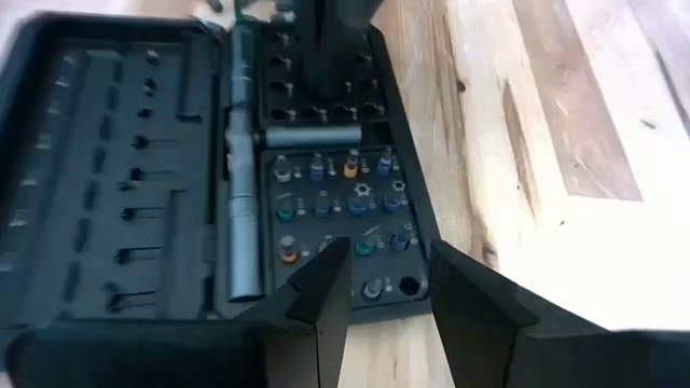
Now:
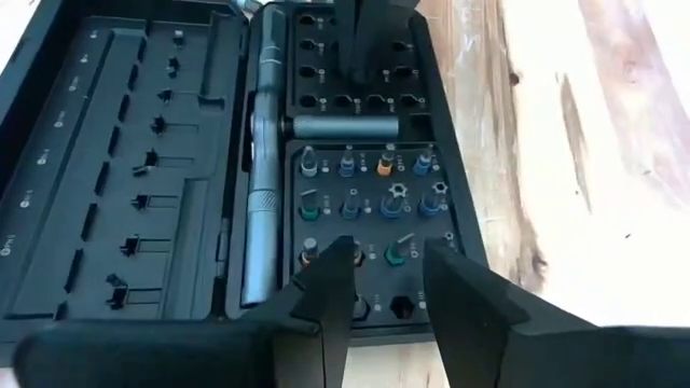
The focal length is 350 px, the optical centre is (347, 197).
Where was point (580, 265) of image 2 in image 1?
[523, 252]
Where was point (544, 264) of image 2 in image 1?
[493, 254]
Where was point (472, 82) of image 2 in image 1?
[423, 91]
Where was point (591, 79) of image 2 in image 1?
[528, 83]
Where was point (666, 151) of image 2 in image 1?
[593, 146]
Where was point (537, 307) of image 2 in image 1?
on the gripper
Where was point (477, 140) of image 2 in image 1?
[429, 145]
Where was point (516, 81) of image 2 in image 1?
[463, 88]
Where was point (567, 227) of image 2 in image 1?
[511, 219]
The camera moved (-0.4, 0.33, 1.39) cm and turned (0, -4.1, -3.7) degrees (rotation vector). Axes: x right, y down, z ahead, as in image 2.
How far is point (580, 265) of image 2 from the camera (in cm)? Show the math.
In image 1: (523, 252)
Lens distortion: small
Corrected for the turn = (523, 252) rotated by (0, 4.1, 3.7) degrees = (551, 267)
Disparity in x = 551 - 580 = -29 px
Pixels from centre = 551 - 347 = 204 px
Depth = (focal length × move right - pixels from centre × move ahead) / disparity = (350 × (-0.4) - 204 × 1.39) / (-29) = (-140 - 283.56) / (-29) = -423.56 / (-29) = 14.6 cm
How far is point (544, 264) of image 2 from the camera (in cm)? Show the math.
In image 1: (493, 254)
Lens distortion: small
Corrected for the turn = (493, 254) rotated by (0, 4.1, 3.7) degrees = (519, 266)
Disparity in x = 519 - 544 = -25 px
Pixels from centre = 519 - 347 = 172 px
Depth = (focal length × move right - pixels from centre × move ahead) / disparity = (350 × (-0.4) - 172 × 1.39) / (-25) = (-140 - 239.08) / (-25) = -379.08 / (-25) = 15.2 cm
